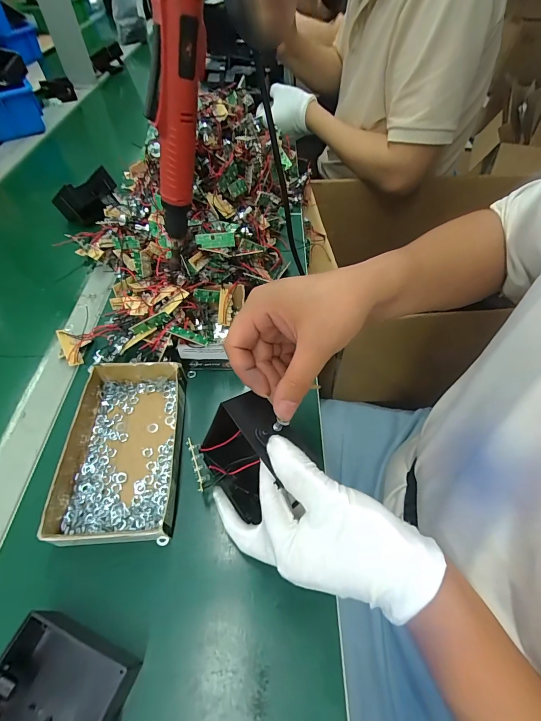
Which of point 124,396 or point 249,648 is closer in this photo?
point 249,648

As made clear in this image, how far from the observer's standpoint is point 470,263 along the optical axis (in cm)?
33.0

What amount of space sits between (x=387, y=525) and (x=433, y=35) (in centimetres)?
69.0

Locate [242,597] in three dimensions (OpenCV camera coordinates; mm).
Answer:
(-24, 203, 285)

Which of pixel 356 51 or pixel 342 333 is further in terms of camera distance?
pixel 356 51

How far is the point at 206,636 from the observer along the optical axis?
26.8cm

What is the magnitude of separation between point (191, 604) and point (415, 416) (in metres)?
0.38

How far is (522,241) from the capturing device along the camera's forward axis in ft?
1.07

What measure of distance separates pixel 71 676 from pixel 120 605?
4.9cm

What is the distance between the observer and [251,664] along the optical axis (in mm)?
257

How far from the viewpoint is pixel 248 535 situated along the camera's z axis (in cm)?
27.0

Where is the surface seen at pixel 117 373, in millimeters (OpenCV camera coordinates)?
(-176, 15, 384)

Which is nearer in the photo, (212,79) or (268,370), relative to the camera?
(268,370)

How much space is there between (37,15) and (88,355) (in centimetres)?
173.4

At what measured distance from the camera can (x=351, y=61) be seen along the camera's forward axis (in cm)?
69.0

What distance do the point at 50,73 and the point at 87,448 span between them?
180.9 centimetres

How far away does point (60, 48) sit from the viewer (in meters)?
0.96

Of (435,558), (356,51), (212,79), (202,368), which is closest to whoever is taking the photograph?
(435,558)

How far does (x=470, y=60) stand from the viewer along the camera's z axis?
0.53 meters

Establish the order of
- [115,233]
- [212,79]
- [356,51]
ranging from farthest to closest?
1. [212,79]
2. [356,51]
3. [115,233]

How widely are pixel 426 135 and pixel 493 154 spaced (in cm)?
165.7

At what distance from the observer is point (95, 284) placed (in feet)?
1.64

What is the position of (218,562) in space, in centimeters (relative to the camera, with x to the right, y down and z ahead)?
(-4.7, 18.3, 30.1)
